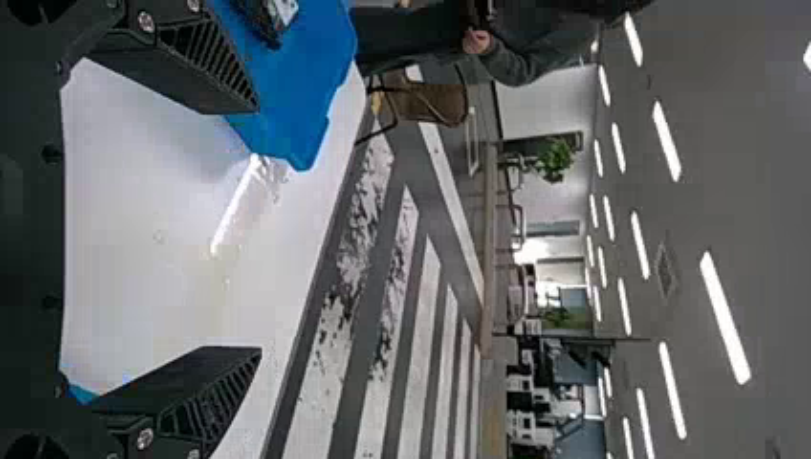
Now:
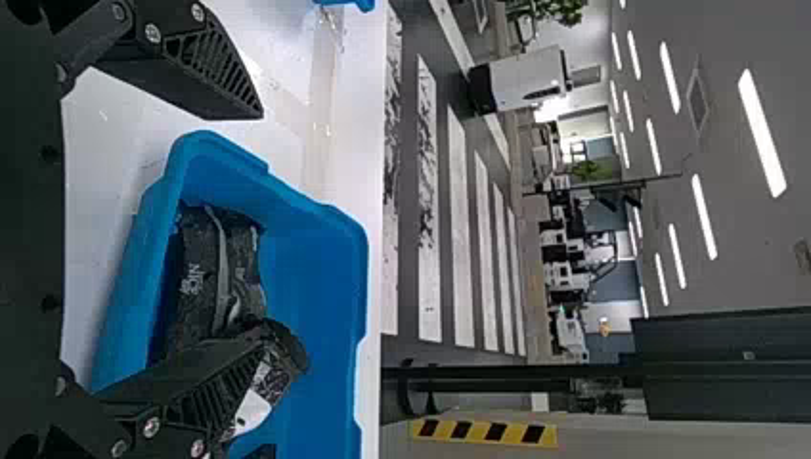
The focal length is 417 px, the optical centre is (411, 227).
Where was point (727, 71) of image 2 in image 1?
[691, 252]
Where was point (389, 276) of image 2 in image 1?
[327, 410]
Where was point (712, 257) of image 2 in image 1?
[681, 437]
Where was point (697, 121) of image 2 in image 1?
[664, 290]
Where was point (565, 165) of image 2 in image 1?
[539, 308]
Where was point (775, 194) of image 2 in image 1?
[740, 381]
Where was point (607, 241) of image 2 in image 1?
[575, 395]
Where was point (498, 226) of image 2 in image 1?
[461, 366]
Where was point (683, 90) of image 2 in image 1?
[652, 259]
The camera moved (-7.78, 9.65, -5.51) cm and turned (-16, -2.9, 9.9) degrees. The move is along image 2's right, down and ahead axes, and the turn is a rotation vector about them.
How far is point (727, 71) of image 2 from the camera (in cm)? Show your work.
Match in image 1: (691, 252)
Lens distortion: small
Without the rotation = (691, 252) rotated by (16, 2.9, -9.9) degrees = (725, 78)
Parallax in y = 78 − 71 = 7 px, too small to triangulate
Estimated depth ≈ 449.4 cm
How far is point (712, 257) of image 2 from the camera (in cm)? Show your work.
Match in image 1: (681, 437)
Lens distortion: small
Without the rotation = (681, 437) rotated by (16, 2.9, -9.9) degrees = (710, 264)
Parallax in y = 264 − 257 = 7 px, too small to triangulate
Estimated depth ≈ 580.8 cm
